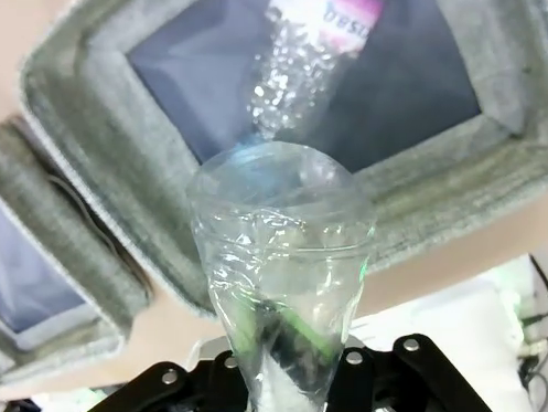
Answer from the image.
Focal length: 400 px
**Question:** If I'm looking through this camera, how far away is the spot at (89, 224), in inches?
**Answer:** 12.7 in

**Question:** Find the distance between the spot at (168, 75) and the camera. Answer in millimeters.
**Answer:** 267 mm

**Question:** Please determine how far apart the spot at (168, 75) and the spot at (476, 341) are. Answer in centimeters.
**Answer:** 42.2 cm

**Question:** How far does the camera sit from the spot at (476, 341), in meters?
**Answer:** 0.411 m

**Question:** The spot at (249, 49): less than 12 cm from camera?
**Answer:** no

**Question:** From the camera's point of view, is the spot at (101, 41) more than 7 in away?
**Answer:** yes

